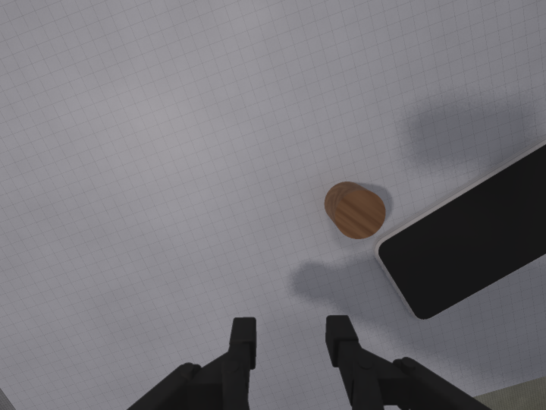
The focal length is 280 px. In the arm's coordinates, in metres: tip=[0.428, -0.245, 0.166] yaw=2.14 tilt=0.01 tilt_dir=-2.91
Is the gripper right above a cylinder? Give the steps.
Cylinder: at (355, 209)
Spot straight below the gripper: (281, 254)
Offset right in the picture ~ 0.043 m
Offset up in the picture ~ 0.040 m
Picture right, in the arm's axes = (cos(yaw), sin(yaw)) = (cos(2.14), sin(2.14)) = (-0.539, 0.842)
Picture up, in the arm's axes = (-sin(yaw), cos(yaw)) = (-0.842, -0.539)
Move = offset right * picture right + offset up * picture up = 0.043 * (-0.539, 0.842) + 0.040 * (-0.842, -0.539) = (-0.057, 0.015) m
New position = tip + move = (0.428, -0.245) + (-0.057, 0.015) = (0.371, -0.230) m
Distance to move = sqrt((-0.057)**2 + 0.015**2) = 0.059 m
Lined up (within 0.02 m)? 0.059 >= 0.02, so no
